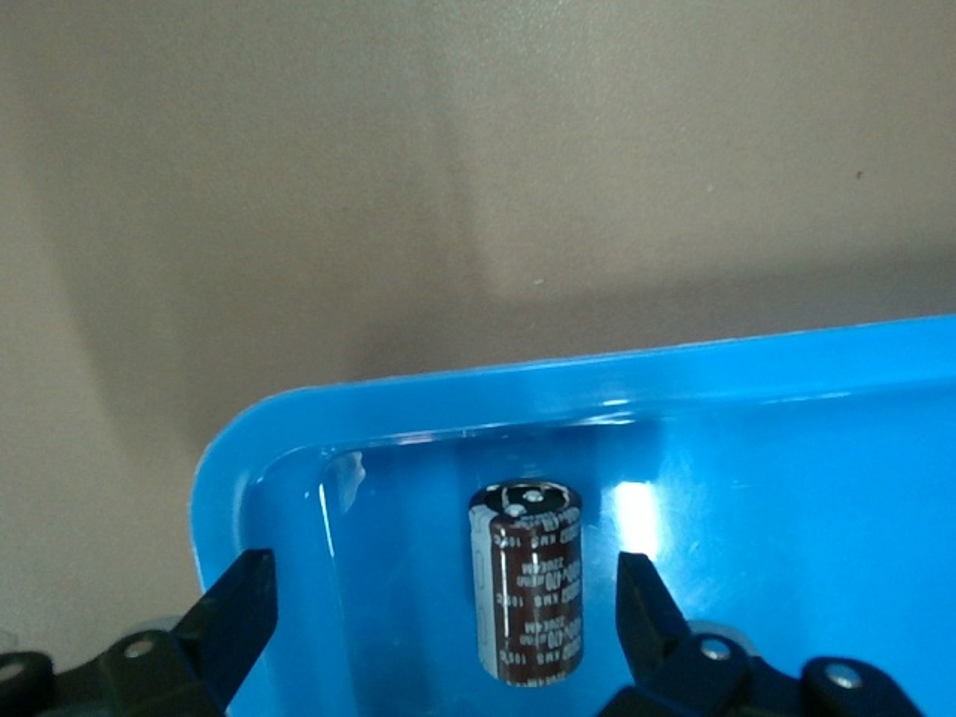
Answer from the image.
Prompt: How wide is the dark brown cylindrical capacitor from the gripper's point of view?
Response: 27 millimeters

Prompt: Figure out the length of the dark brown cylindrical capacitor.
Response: 53 millimeters

